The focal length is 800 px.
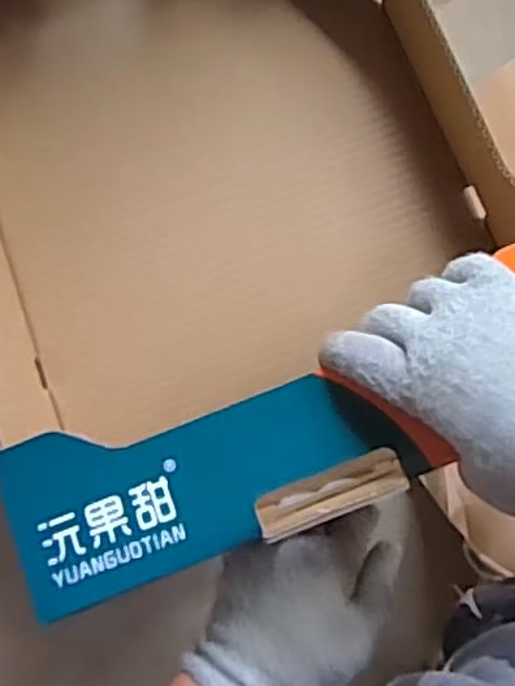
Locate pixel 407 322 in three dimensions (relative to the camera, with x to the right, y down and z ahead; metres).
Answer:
(0.065, -0.010, 0.351)

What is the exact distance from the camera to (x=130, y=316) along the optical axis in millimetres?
490

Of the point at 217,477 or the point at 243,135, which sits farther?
the point at 243,135

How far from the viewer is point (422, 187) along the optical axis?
46.5 centimetres

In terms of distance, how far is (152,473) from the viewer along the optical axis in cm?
38.2

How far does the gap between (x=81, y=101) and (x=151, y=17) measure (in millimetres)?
71

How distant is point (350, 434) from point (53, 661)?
36.0cm

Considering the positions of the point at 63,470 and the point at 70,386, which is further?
the point at 70,386

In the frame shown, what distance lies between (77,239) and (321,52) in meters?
0.192

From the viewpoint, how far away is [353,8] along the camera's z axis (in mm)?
475

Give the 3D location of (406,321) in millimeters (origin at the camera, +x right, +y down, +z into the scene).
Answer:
(65, -11, 352)

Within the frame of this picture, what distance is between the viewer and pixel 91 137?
49.6 centimetres

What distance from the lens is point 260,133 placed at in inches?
19.12

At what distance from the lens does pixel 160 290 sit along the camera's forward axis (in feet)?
1.610

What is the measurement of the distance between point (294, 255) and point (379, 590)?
0.613 ft

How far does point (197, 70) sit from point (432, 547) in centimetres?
37.6

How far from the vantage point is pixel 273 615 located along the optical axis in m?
0.414

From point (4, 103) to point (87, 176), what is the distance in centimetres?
7.3

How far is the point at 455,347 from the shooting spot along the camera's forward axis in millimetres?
332

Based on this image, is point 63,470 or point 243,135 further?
point 243,135

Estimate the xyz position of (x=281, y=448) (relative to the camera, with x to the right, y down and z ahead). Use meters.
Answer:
(0.011, 0.047, 0.381)
